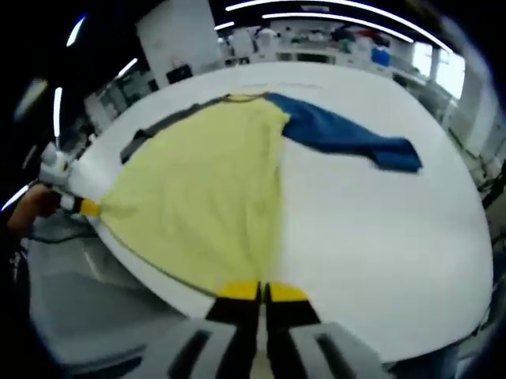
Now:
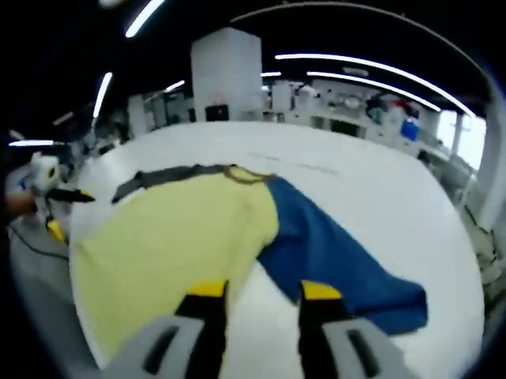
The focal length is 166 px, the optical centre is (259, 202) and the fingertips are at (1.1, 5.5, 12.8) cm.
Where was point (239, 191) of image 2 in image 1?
[245, 106]
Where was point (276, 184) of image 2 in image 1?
[272, 96]
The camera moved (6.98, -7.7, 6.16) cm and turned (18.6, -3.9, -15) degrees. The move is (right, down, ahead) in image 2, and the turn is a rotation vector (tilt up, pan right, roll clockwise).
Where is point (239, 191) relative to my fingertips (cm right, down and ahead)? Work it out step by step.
Match in image 1: (245, 106)
Lens distortion: significant, but it mostly cancels in the depth
Without the rotation = (245, 106) rotated by (-18.6, 3.9, 15) degrees = (273, 169)
Parallax in x = 273 − 239 = 34 px
Pixels from centre = 273 − 259 = 14 px
Depth = (focal length × move right − pixels from centre × move ahead) ÷ parallax = (166 × 6.98 − 14 × 6.16) ÷ 34 = (1158.68 − 86.24) ÷ 34 = 1072.44 ÷ 34 = 31.5 cm
Right of the camera = (x − centre x) × depth ÷ focal length = (239 − 259) × 31.5 ÷ 166 = -3.8 cm
Down from the camera = (y − centre y) × depth ÷ focal length = (191 − 202) × 31.5 ÷ 166 = -2.1 cm
From the fingertips = (right, down, depth) − fingertips = (-3.8, -2.1, 31.5) − (1.1, 5.5, 12.8) = (-4.9, -7.6, 18.7) cm
Would the fingertips close on that exact spot? no
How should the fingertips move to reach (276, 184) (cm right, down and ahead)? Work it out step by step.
Match in image 1: (272, 96)
Lens distortion: too large to triangulate
Depth by eye ≈ 32.7 cm
Right of the camera = (x − centre x) × depth ÷ focal length = (276 − 259) × 32.7 ÷ 166 = 3.3 cm
Down from the camera = (y − centre y) × depth ÷ focal length = (184 − 202) × 32.7 ÷ 166 = -3.5 cm
From the fingertips = (right, down, depth) − fingertips = (3.3, -3.5, 32.7) − (1.1, 5.5, 12.8) = (2.2, -9.0, 19.9) cm
Would the fingertips close on that exact spot? no
